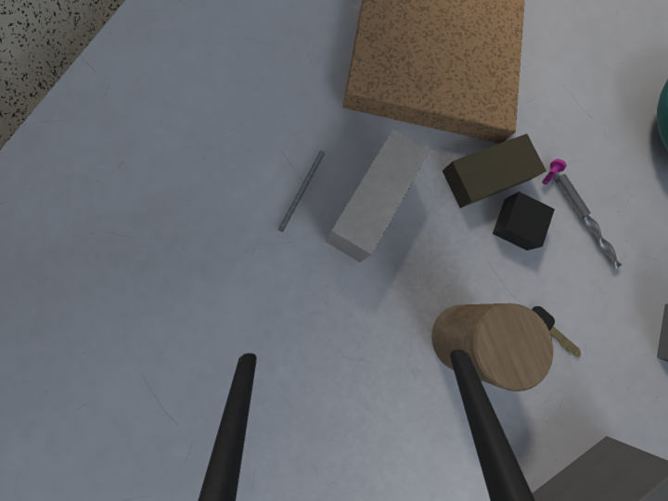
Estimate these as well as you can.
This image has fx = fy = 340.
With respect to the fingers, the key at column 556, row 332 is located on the right.
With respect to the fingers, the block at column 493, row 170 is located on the right.
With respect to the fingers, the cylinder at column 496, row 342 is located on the right.
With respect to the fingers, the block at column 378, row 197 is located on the right.
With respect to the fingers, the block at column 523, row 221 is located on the right.
